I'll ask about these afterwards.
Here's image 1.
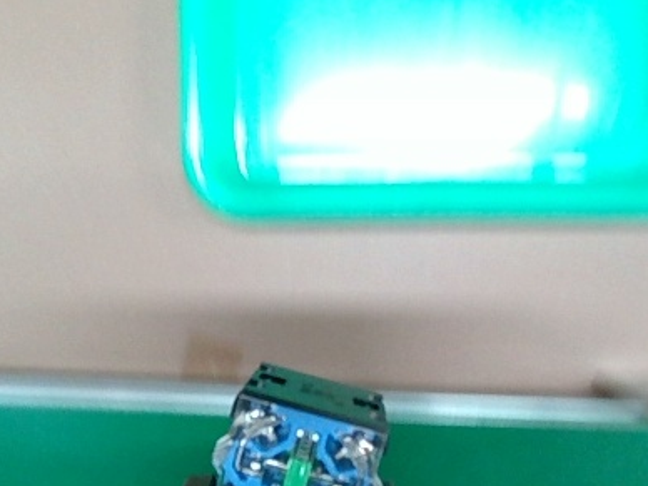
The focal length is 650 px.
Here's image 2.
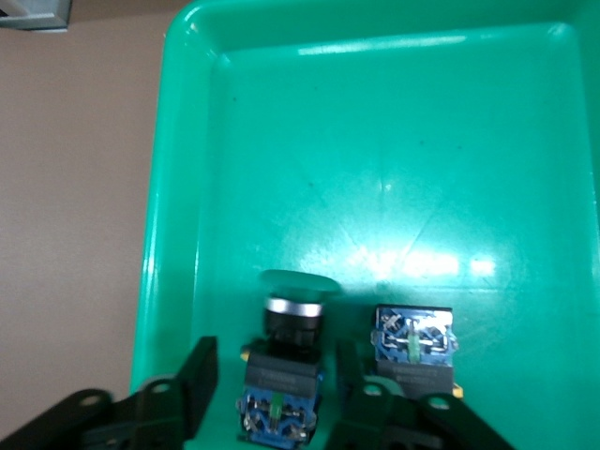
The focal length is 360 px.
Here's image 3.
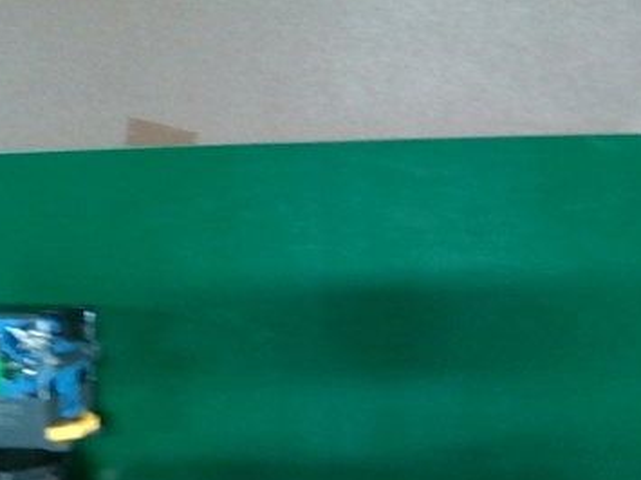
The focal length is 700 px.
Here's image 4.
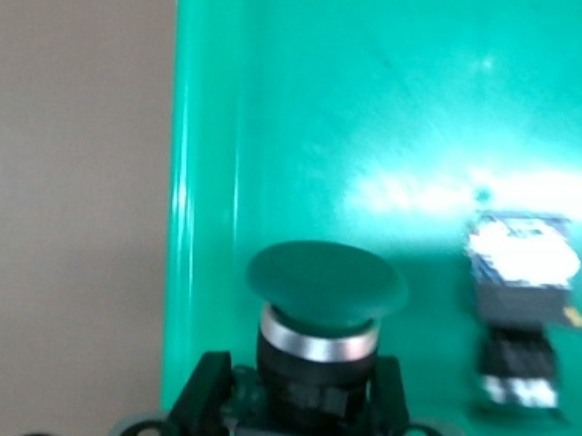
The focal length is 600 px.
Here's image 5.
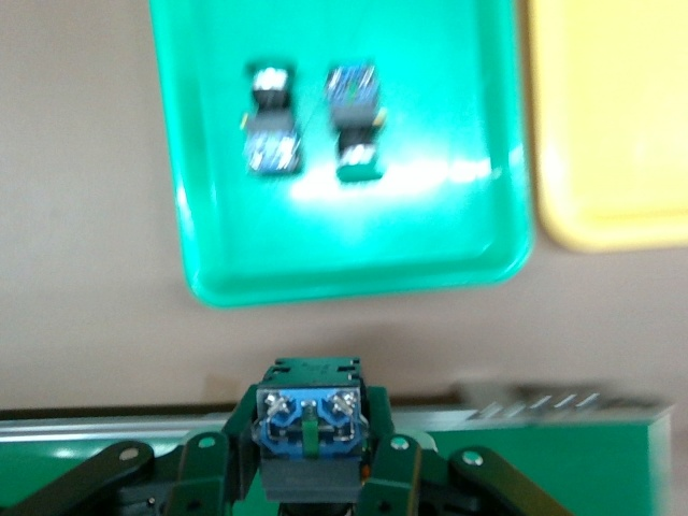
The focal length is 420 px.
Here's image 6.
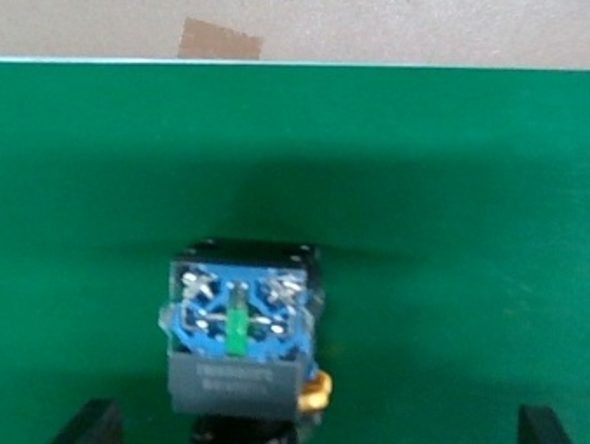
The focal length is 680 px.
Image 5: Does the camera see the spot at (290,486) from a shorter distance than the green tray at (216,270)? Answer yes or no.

yes

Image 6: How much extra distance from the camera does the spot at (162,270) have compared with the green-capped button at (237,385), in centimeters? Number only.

3.1

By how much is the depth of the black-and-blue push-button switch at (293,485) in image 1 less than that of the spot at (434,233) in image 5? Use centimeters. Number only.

18.7

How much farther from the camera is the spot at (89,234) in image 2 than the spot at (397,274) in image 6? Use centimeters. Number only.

4.7

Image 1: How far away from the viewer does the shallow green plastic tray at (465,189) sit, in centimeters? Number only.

29.5

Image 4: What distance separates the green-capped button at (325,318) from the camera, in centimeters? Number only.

13.8

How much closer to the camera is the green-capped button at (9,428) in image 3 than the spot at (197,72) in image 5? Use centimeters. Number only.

10.3

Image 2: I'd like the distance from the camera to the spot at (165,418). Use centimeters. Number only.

10.0

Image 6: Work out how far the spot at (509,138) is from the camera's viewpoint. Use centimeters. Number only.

16.8

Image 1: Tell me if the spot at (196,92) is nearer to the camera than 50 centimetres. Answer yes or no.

yes

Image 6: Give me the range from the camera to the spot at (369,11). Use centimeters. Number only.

23.4

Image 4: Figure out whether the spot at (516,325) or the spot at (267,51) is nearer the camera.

spot at (516,325)

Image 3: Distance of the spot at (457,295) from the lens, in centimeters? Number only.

20.9

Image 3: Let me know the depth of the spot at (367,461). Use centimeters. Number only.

21.8

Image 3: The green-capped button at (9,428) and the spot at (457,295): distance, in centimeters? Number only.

13.9

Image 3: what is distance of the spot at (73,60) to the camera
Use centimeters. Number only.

29.9

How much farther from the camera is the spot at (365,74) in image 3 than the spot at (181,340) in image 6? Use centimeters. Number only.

11.8

